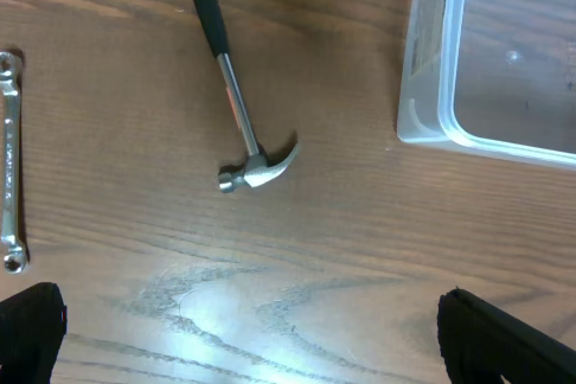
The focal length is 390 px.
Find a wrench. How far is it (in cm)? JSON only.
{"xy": [6, 63], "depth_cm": 29.3}
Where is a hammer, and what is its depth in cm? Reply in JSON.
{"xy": [256, 172], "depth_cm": 28.4}
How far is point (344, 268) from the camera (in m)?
0.295
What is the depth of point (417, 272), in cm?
29.5
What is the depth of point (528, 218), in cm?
29.8
